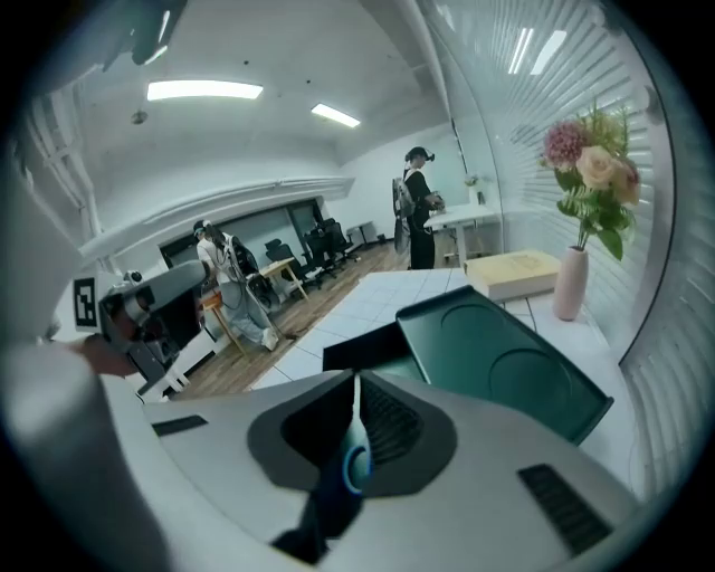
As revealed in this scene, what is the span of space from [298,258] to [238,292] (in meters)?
2.523

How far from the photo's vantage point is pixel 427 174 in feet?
11.256

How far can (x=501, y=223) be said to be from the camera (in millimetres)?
918

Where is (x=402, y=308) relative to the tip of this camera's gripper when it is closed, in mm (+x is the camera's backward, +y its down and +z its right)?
(-159, -19, 76)

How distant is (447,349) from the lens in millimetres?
186

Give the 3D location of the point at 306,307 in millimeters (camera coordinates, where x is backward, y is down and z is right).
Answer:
(-2631, 325, -856)

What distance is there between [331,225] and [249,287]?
2878 mm

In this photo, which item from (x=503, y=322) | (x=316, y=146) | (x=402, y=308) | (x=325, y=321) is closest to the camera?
(x=503, y=322)

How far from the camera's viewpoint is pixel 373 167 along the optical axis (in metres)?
3.930

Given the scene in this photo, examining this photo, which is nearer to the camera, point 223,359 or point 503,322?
point 503,322

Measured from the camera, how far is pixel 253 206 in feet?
8.648

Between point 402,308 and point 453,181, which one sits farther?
point 453,181

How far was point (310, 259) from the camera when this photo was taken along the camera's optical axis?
3483 mm

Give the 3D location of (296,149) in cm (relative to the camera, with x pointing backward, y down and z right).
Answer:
(-323.2, -334.0, -151.9)

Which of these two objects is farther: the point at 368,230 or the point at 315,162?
the point at 368,230

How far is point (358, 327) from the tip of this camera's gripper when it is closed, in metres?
0.297

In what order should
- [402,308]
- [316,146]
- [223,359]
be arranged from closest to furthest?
[402,308], [223,359], [316,146]

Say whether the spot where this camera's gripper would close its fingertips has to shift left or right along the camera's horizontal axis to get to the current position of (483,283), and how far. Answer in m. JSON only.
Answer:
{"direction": "right", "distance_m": 0.278}

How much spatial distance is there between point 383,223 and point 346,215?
3.813 feet

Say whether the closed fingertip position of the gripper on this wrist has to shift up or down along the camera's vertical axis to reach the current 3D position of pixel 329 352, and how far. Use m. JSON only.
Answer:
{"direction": "down", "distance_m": 0.058}

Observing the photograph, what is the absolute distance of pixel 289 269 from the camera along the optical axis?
255.7 centimetres

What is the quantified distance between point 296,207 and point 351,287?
9.027 feet

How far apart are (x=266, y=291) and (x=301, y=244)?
2.446 m

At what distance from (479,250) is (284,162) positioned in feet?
13.977

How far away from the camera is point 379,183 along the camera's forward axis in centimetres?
410.6

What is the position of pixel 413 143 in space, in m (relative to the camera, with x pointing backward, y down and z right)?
(-3.174, -3.433, 1.288)

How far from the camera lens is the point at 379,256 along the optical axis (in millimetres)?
3892
